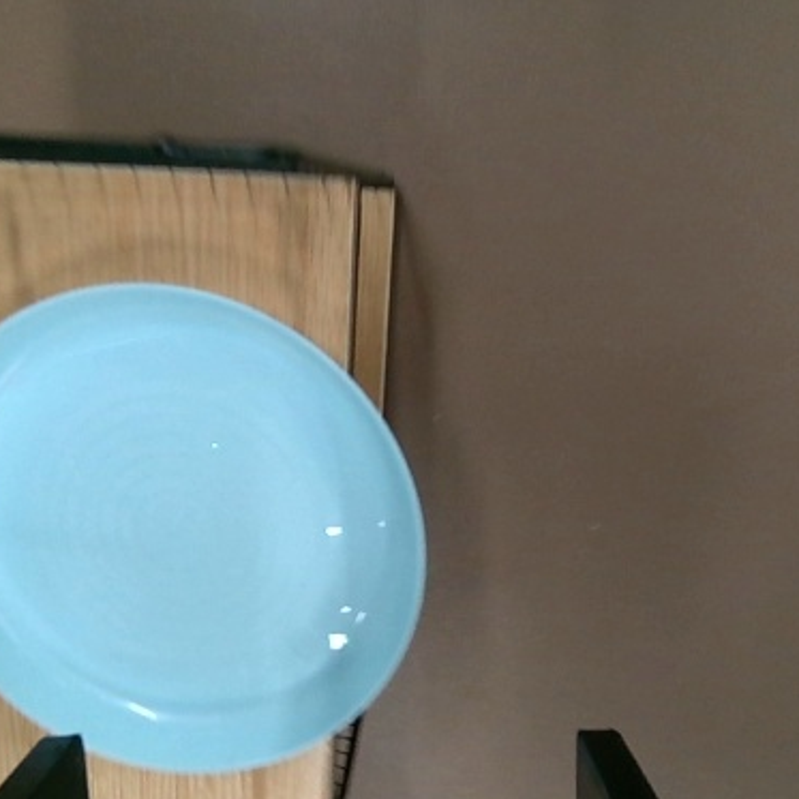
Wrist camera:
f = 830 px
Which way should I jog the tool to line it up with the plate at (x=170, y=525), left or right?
Left.

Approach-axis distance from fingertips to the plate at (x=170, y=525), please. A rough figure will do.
The plate at (x=170, y=525) is 5 inches ahead.

